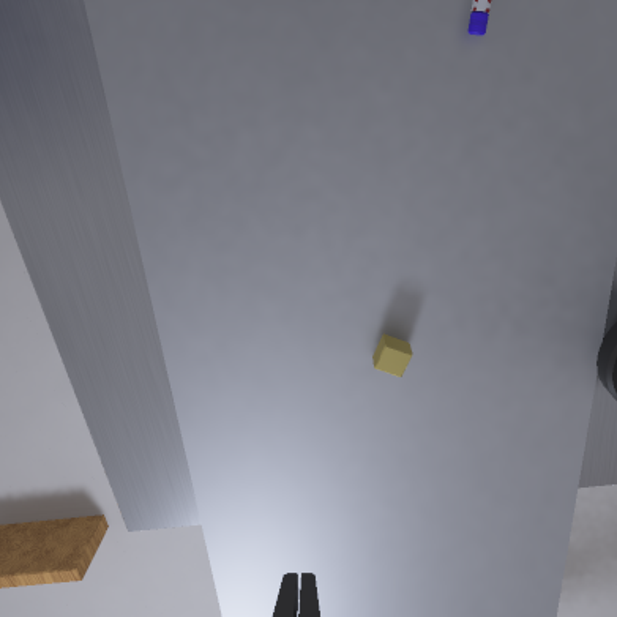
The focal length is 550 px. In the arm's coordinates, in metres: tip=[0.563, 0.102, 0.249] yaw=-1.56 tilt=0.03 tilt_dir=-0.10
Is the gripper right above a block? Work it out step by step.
Block: at (392, 355)
Where the gripper would land: (320, 260)
Offset right in the image ≈ 0.050 m
Offset up in the image ≈ -0.066 m
Image right, in the arm's axes = (cos(yaw), sin(yaw)) = (cos(-1.56), sin(-1.56)) = (0.011, -1.000)
Image up, in the arm's axes = (-sin(yaw), cos(yaw)) = (1.000, 0.011)
Move = offset right · image right + offset up · image up = 0.050 · (0.011, -1.000) + (-0.066) · (1.000, 0.011) = (-0.065, -0.051) m
New position = tip + move = (0.563, 0.102) + (-0.065, -0.051) = (0.498, 0.051) m
Length of the move = √((-0.065)² + (-0.051)²) = 0.083 m
Lined up (within 0.02 m)? 0.083 ≥ 0.02, so no
